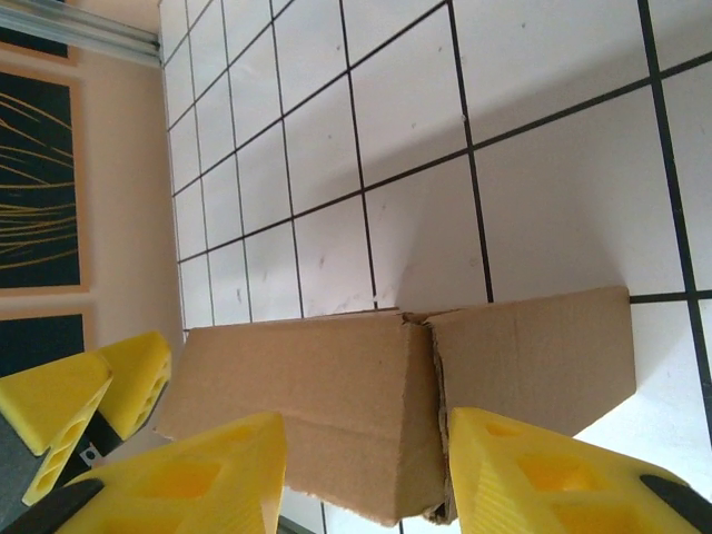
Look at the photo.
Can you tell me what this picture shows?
Yellow gripper fingers are positioned around a brown cardboard box above a white tiled floor, with another yellow gripper and dark framed pictures on a wall at the left.
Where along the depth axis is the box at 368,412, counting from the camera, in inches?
4.5 inches
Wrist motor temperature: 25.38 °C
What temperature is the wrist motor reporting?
25.38 °C
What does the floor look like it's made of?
It seems to be made of white tiles with dark grout lines.
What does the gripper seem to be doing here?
Handling a cardboard box
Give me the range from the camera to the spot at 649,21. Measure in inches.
7.9 inches
